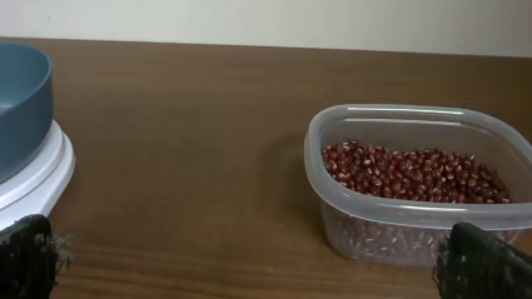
**What is the fingertip distance to the tub at (432,210)? A rough figure will do.**
About 18 cm from the tub at (432,210).

